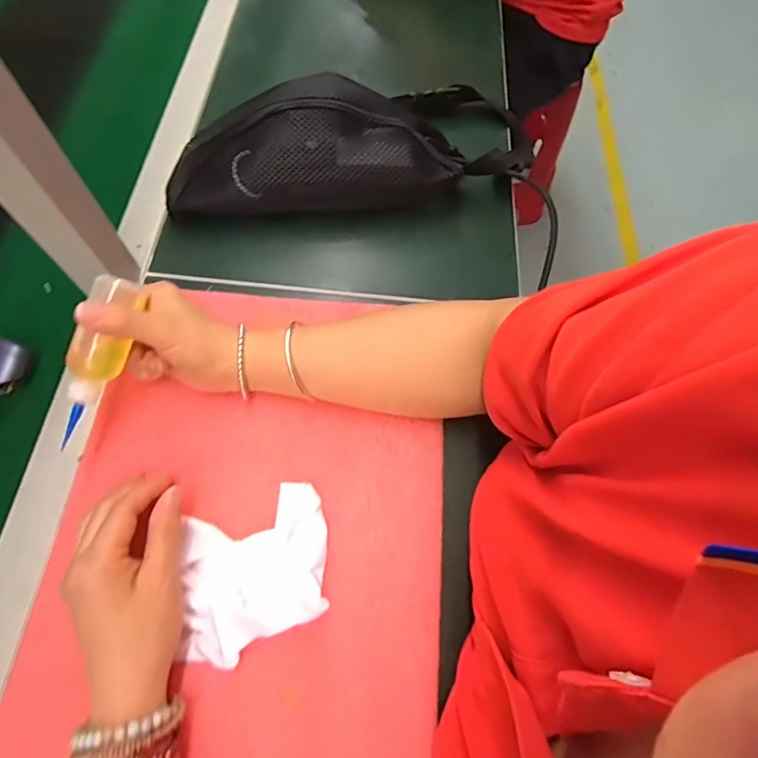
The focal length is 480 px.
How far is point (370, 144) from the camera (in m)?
0.416
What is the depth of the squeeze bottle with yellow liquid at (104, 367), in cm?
32.9
